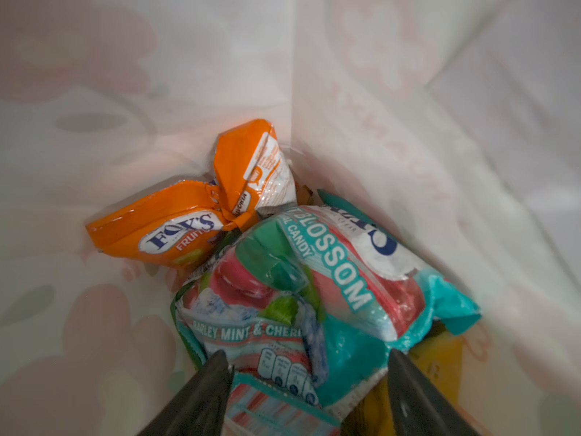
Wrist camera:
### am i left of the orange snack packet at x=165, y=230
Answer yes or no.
No.

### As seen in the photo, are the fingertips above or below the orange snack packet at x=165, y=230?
Below.

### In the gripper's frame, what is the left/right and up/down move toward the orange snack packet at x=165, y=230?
Left: 76 mm, then up: 26 mm.

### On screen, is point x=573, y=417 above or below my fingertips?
Below.

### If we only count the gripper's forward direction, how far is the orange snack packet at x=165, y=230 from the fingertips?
Around 50 mm.

